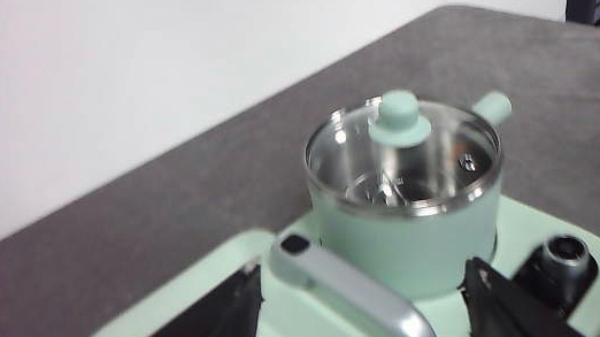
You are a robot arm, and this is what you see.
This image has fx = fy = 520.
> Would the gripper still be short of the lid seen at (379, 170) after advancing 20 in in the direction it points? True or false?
false
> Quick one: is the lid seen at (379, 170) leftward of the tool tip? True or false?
false
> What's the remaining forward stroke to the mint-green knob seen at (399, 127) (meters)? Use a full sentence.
The axial distance from the jaws to the mint-green knob seen at (399, 127) is 0.269 m.
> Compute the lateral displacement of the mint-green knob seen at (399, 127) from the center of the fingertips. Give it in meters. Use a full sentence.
Lining my fingers up with the mint-green knob seen at (399, 127) takes a sideways move of 0.026 m right.
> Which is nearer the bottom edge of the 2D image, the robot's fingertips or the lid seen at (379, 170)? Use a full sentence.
The robot's fingertips are closer to the bottom edge than the lid seen at (379, 170).
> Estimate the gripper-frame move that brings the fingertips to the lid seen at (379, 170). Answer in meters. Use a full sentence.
The gripper should go 0.014 m right, 0.115 m down and 0.341 m forward.
